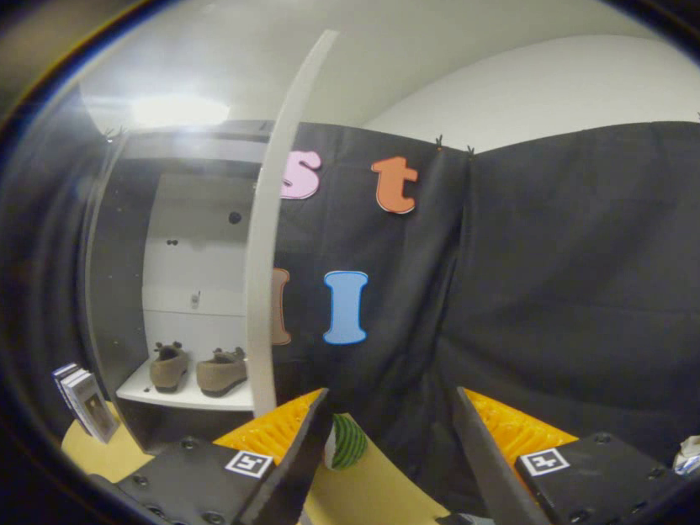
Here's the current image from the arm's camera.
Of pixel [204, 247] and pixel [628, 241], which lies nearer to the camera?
pixel [628, 241]
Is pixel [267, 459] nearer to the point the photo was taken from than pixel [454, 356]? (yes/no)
yes
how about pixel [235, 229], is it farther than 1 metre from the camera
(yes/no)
no
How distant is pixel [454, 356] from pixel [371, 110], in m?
about 1.854 metres
